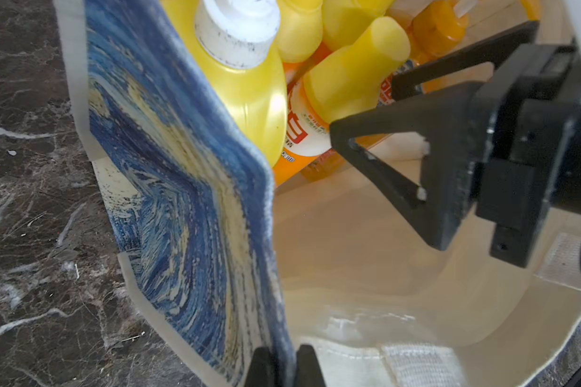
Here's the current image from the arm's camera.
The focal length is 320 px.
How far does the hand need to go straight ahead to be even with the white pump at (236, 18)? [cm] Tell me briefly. Looks like 7.5 cm.
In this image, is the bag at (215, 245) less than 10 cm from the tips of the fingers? yes
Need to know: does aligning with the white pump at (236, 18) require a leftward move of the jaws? yes
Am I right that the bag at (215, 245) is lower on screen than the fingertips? No.
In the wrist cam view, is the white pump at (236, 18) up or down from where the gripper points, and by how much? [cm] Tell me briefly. Shift 8.6 cm up to line up.
